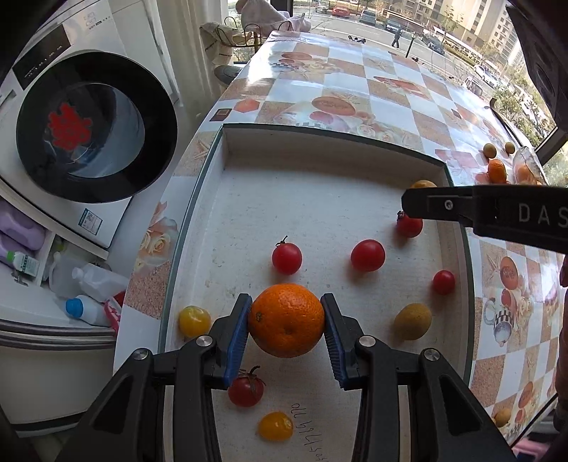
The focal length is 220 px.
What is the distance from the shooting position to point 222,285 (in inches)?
5.75

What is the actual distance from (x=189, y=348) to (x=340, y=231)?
12.9 cm

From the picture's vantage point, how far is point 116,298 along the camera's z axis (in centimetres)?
51.0

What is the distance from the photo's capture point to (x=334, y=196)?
173 millimetres

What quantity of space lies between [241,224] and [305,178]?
67 millimetres

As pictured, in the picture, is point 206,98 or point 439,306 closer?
point 439,306

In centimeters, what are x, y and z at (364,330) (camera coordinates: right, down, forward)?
(5.4, 6.0, 13.6)

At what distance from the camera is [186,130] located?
95.3 cm

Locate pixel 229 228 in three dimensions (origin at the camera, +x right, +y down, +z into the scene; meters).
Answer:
(-0.043, -0.011, 0.162)

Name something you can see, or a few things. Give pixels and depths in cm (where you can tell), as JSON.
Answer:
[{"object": "washing machine", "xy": [88, 131]}, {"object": "white tray", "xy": [319, 138], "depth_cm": 16.6}, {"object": "glass bowl", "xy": [525, 167]}, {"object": "tan fruit", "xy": [413, 321], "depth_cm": 11.8}]

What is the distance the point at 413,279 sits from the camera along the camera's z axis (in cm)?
15.1

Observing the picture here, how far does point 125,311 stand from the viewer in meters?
0.14

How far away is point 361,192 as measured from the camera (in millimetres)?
176

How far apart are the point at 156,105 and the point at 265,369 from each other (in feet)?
1.61

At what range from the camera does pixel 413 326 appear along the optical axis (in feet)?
0.39

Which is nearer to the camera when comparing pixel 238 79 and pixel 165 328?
pixel 165 328

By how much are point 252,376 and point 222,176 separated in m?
0.16

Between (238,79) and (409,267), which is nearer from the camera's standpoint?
(409,267)
